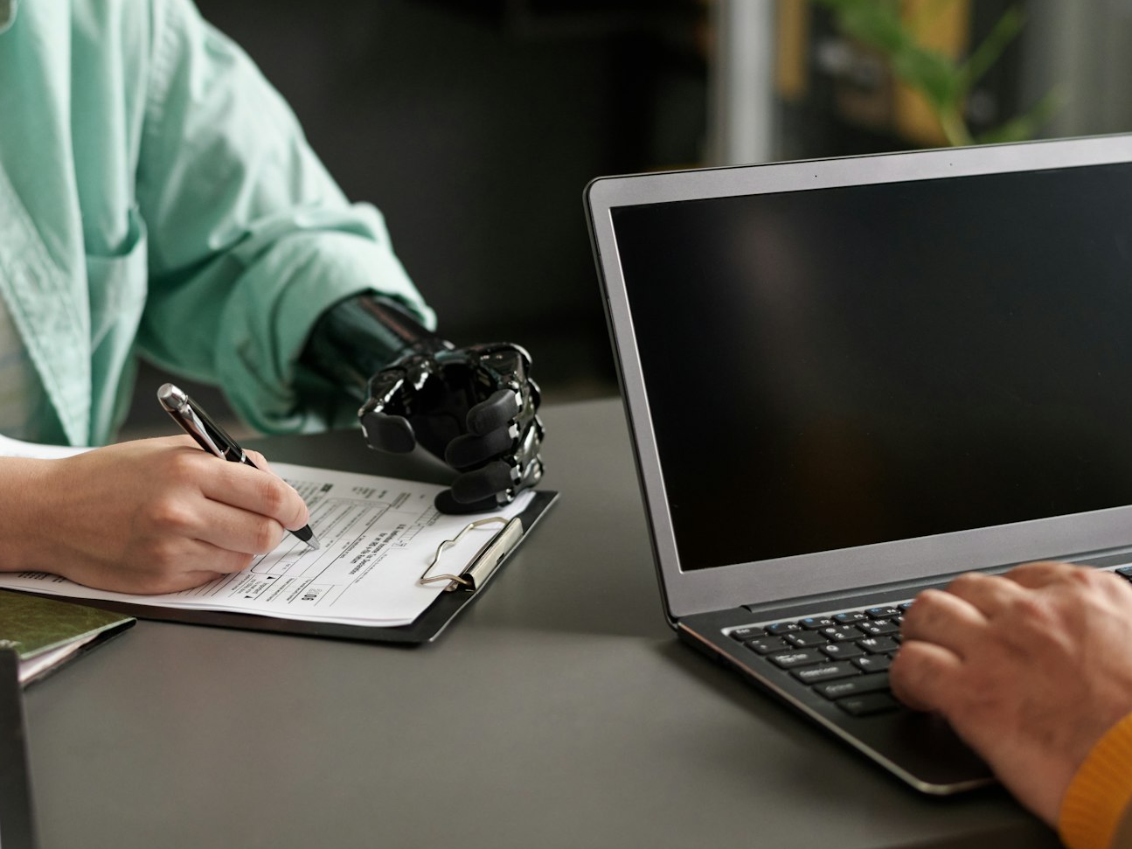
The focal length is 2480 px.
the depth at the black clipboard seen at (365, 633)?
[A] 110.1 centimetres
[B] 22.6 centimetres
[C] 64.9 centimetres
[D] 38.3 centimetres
A
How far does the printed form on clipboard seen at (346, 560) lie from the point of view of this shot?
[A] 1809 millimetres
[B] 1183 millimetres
B
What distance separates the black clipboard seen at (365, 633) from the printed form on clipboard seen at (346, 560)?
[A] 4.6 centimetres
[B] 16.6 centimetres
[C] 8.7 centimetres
C
